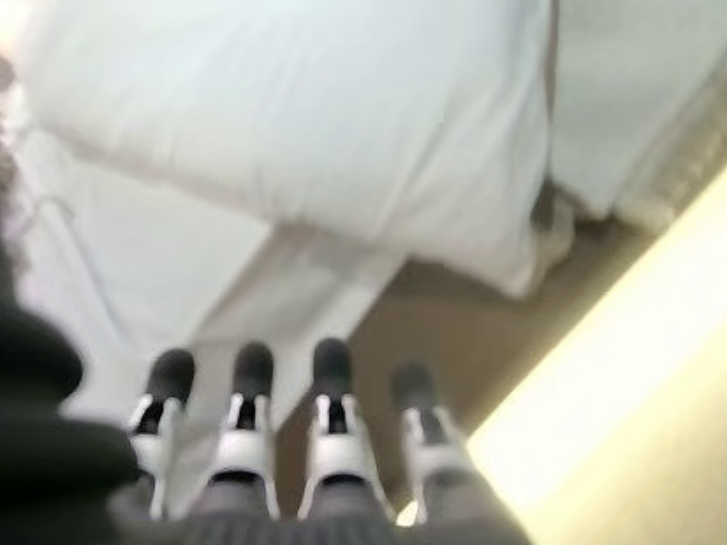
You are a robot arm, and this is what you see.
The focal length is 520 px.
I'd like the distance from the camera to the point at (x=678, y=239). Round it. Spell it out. twenty-two inches
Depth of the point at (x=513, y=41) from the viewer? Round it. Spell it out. seventeen inches
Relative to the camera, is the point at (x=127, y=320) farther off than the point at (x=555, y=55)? yes
